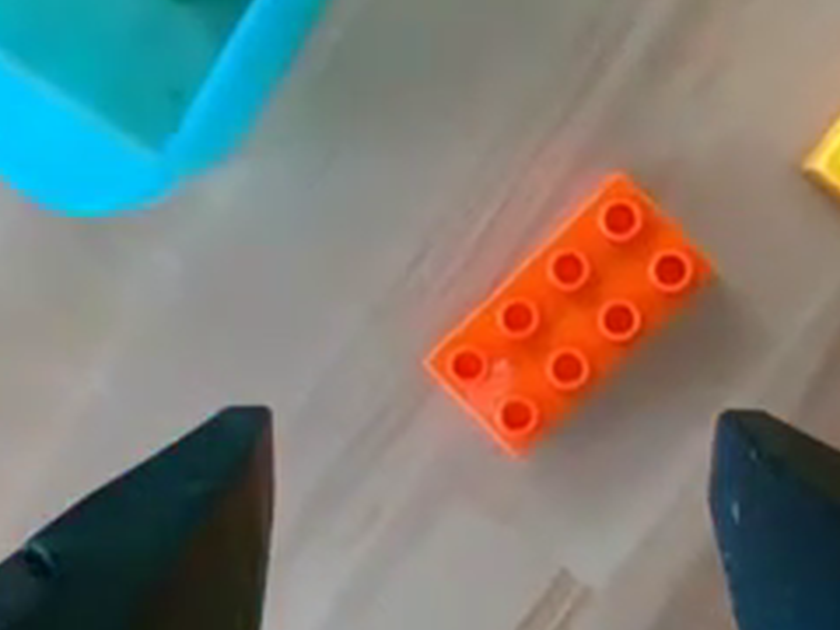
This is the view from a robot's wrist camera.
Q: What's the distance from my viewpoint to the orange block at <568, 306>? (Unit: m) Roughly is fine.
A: Approximately 0.26 metres.
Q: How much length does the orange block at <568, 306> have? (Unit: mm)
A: Approximately 64 millimetres.
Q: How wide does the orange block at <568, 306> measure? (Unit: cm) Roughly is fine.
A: Approximately 3 centimetres.
